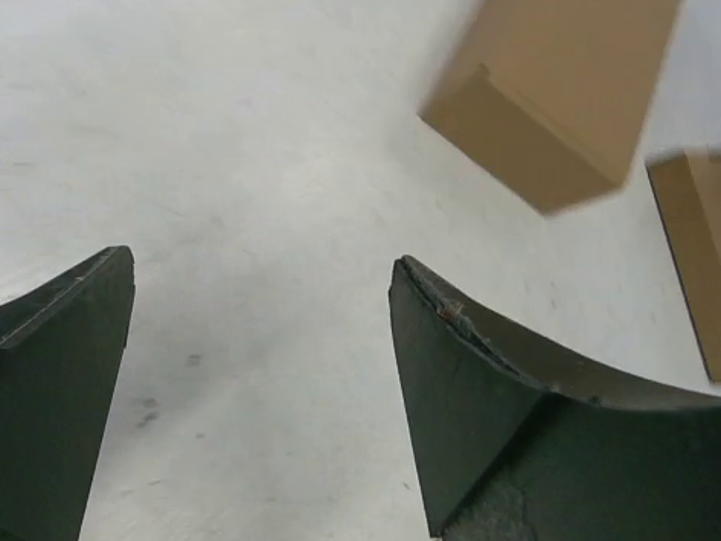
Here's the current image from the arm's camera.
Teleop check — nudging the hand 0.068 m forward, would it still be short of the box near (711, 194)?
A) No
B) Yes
B

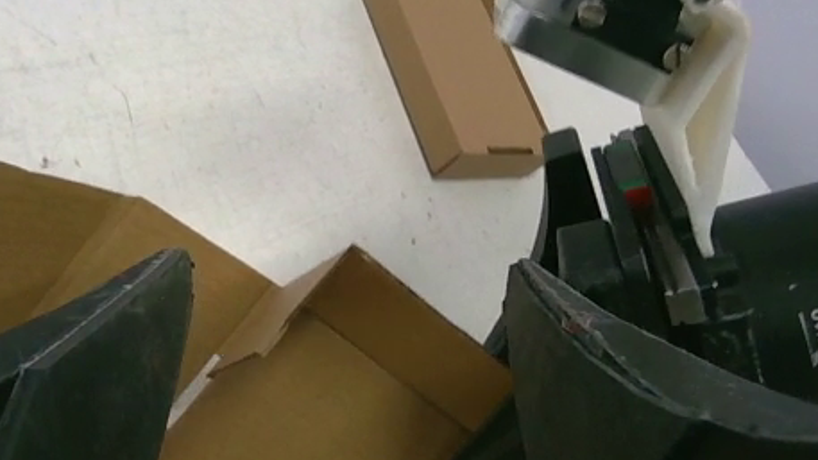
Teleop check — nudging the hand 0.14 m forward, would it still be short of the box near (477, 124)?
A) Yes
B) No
A

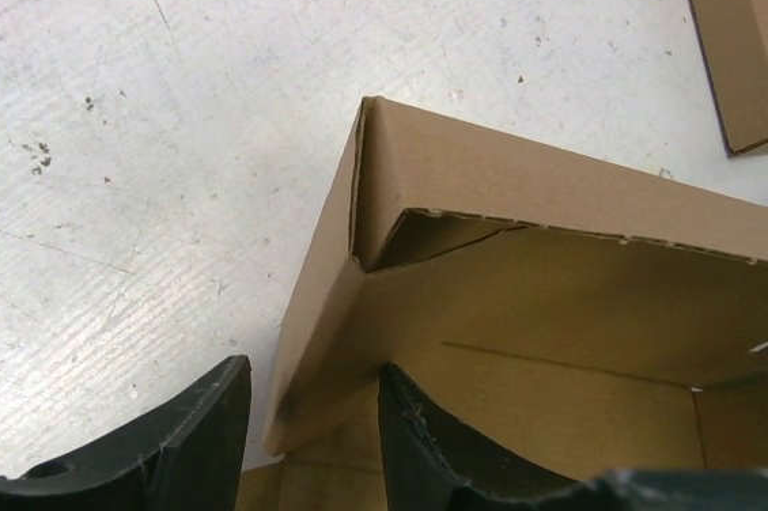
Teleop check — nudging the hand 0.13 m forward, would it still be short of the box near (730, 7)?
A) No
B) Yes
B

